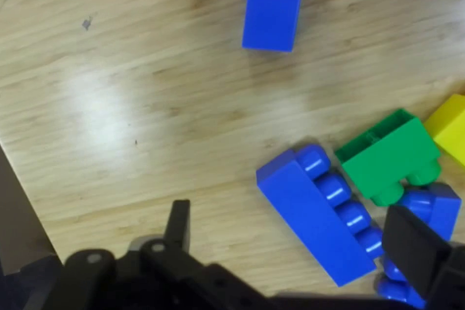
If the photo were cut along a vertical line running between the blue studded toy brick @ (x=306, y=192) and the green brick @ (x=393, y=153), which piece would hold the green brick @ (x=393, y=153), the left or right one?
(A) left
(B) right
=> (B) right
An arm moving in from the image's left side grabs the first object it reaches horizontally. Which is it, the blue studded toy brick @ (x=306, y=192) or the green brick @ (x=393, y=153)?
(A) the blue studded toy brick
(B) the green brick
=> (A) the blue studded toy brick
